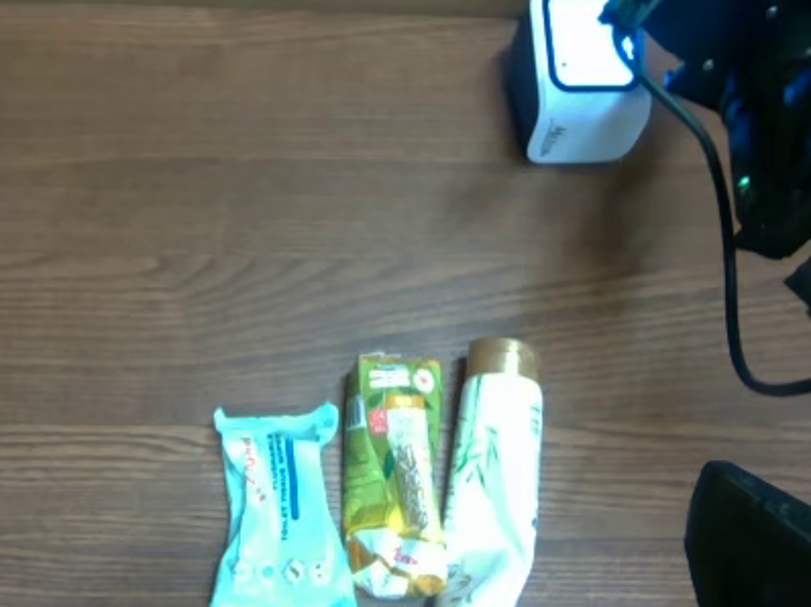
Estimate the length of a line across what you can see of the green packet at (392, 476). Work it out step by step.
True size ≈ 5.3 cm
Endpoints: (344, 477), (432, 476)
Apparent size = √((432 - 344)² + (477 - 476)²) = 88 px
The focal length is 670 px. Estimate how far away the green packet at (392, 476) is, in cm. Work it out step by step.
Distance = focal length · true size / apparent size = 670 · 5.3 / 88 = 40.4 cm
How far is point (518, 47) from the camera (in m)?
0.53
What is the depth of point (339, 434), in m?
0.43
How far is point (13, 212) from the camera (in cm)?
48.4
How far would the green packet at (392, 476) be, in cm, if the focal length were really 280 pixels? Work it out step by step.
Distance = focal length · true size / apparent size = 280 · 5.3 / 88 = 16.9 cm
